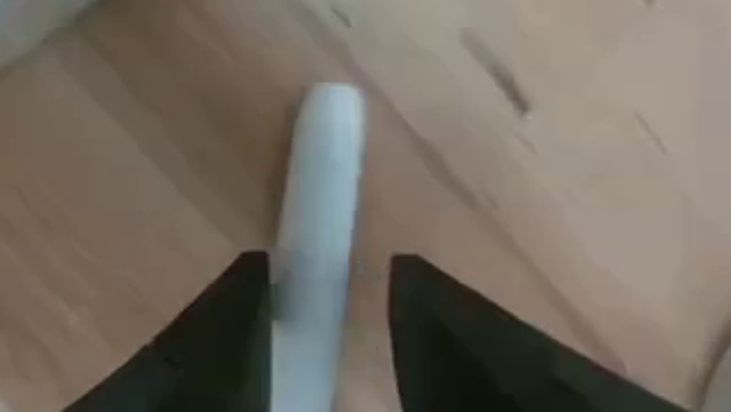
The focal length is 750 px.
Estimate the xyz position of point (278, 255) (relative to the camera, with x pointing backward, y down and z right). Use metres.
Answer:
(-0.116, 0.008, -0.014)

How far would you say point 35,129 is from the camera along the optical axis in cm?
10.6

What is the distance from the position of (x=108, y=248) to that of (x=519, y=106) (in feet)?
0.23

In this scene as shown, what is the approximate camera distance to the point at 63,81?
106 millimetres

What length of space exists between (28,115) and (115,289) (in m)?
0.03

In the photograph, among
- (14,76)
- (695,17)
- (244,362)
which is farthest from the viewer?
(695,17)

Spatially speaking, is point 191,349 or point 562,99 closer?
point 191,349

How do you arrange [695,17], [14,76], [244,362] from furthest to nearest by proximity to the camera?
[695,17] → [14,76] → [244,362]

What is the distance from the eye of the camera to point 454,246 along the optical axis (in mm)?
125

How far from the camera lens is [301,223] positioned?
4.52 inches

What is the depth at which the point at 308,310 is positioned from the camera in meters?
0.11

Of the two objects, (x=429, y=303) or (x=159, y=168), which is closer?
(x=429, y=303)

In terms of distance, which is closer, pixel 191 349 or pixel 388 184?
pixel 191 349

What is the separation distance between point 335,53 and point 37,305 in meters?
0.06

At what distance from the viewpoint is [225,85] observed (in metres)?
0.11

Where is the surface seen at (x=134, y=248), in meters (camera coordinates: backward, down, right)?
(-0.113, 0.007, -0.036)

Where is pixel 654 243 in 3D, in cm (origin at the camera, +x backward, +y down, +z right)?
(-13.2, 0.6, 4.7)

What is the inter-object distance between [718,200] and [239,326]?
0.296 ft

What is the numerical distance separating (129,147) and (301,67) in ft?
0.10

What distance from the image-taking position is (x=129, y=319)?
11.5 centimetres

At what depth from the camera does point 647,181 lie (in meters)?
0.13

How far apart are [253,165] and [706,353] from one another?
0.279ft

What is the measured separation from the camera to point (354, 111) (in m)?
0.12
